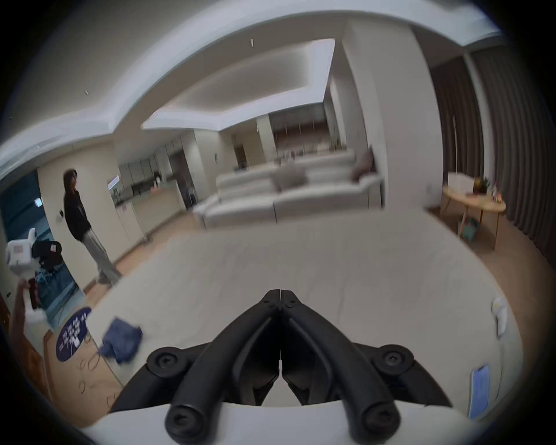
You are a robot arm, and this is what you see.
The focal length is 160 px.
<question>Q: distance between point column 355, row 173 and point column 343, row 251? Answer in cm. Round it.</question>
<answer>153</answer>
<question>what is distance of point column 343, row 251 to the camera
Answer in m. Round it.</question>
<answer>0.68</answer>
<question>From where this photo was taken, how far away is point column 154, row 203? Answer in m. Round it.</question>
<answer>3.42</answer>
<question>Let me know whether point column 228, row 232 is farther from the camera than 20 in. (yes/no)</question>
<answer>Yes</answer>
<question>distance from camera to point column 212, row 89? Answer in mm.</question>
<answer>2519</answer>
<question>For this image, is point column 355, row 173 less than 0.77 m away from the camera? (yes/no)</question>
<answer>No</answer>
